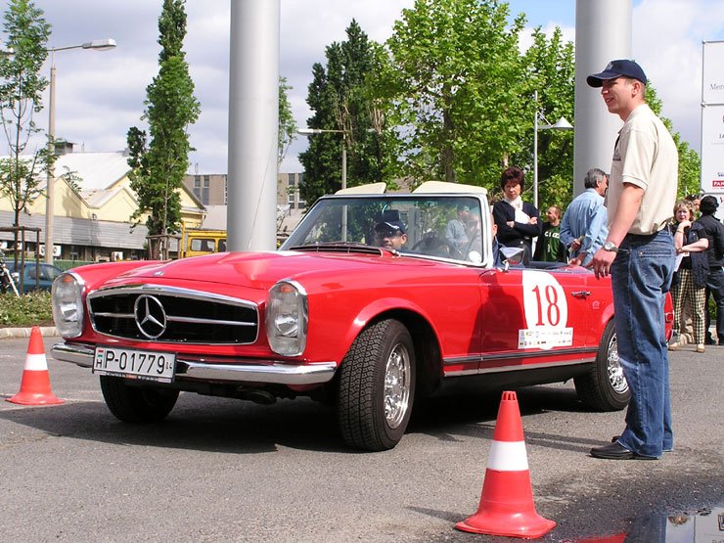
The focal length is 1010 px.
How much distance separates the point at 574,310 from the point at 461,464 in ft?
7.21

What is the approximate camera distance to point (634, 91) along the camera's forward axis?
5871 millimetres

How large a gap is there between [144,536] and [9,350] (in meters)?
9.42

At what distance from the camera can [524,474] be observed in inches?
163

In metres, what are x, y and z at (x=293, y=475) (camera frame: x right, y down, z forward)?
(-0.35, 1.03, 5.08)

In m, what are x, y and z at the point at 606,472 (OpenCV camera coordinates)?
(1.30, 1.07, 5.37)

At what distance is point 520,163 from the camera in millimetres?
54000

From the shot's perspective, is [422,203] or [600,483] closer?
[600,483]

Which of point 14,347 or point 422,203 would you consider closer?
point 422,203

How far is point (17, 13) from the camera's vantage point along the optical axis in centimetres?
1995

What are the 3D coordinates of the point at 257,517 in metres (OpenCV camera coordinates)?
(-0.44, 1.04, 4.25)

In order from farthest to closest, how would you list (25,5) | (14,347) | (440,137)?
(440,137) > (25,5) > (14,347)

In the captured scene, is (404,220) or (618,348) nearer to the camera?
(618,348)

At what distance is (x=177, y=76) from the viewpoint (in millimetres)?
46219

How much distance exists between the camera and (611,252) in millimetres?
5523

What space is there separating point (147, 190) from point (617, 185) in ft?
163

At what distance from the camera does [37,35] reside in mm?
19922

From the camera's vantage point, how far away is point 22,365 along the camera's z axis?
416 inches

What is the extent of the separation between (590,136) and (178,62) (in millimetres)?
35331

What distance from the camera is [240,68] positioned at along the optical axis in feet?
45.2

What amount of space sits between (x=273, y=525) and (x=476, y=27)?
3762 centimetres

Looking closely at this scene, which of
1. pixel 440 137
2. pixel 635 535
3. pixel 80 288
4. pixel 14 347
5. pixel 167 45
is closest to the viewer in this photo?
pixel 635 535

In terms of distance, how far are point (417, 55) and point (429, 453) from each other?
110 ft
